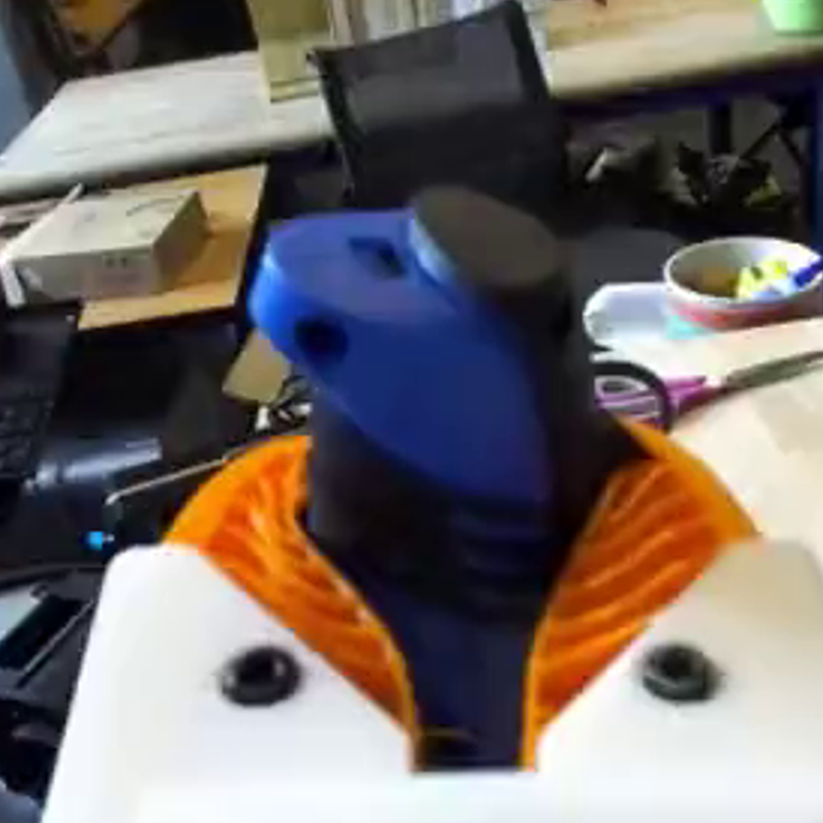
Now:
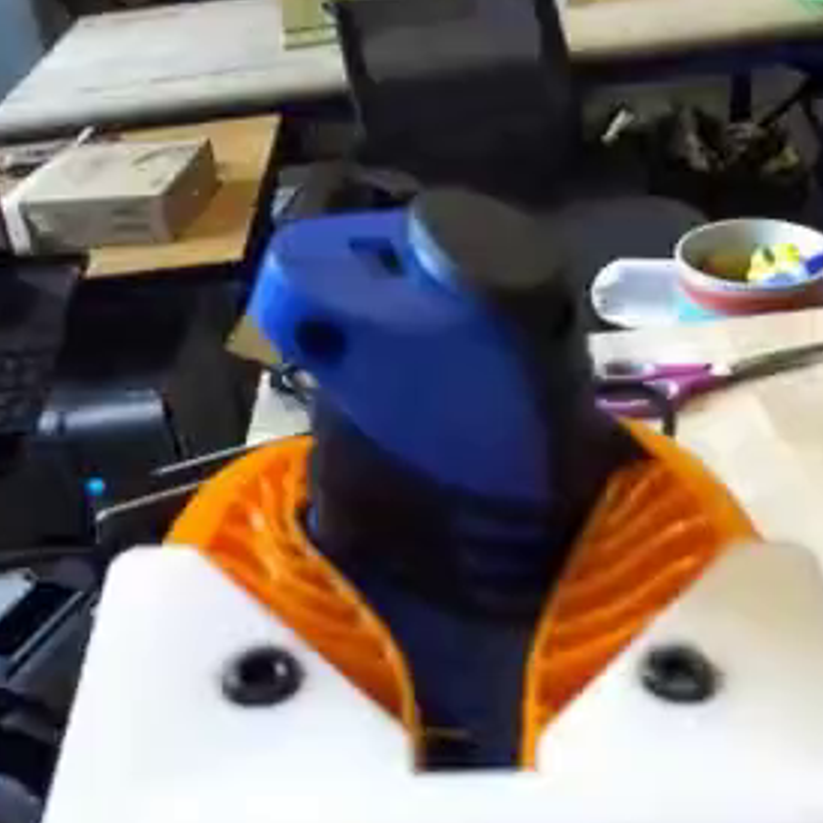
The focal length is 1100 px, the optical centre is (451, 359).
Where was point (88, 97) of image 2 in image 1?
[77, 156]
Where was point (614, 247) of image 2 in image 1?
[602, 275]
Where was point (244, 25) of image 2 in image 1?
[228, 81]
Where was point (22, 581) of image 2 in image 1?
[30, 596]
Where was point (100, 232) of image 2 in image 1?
[93, 284]
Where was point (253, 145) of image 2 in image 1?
[242, 196]
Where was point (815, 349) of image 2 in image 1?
[807, 358]
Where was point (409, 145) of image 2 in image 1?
[396, 188]
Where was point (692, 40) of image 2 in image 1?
[670, 75]
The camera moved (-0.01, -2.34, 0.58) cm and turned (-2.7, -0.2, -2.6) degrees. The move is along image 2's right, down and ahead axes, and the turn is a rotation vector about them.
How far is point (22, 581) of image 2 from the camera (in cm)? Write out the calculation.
In image 1: (30, 596)
Lens distortion: small
Without the rotation = (30, 596) rotated by (2.7, 0.2, 2.6) degrees = (29, 523)
Disparity in y = 523 − 581 = -58 px
Pixels from centre = 523 − 359 = 164 px
Depth = (focal length × move down − pixels from centre × move ahead) ÷ disparity = (1100 × (-2.34) − 164 × 0.58) ÷ (-58) = (-2574 − 95.12) ÷ (-58) = -2669.12 ÷ (-58) = 46.0 cm
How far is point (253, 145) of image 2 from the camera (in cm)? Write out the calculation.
In image 1: (242, 196)
Lens distortion: small
Without the rotation = (242, 196) rotated by (2.7, 0.2, 2.6) degrees = (253, 133)
Disparity in y = 133 − 145 = -12 px
Pixels from centre = 133 − 359 = -226 px
Depth = (focal length × move down − pixels from centre × move ahead) ÷ disparity = (1100 × (-2.34) − (-226) × 0.58) ÷ (-12) = (-2574 − (-131.08)) ÷ (-12) = -2442.92 ÷ (-12) = 203.6 cm
